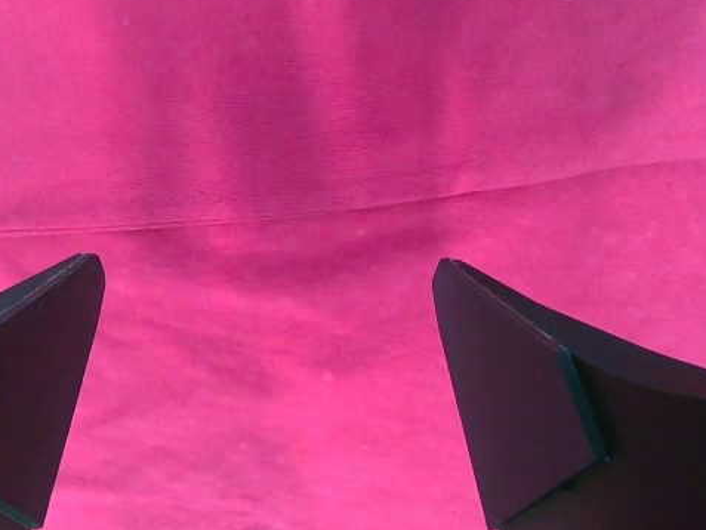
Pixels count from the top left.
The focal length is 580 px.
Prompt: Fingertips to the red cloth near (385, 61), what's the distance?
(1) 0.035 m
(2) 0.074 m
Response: 2

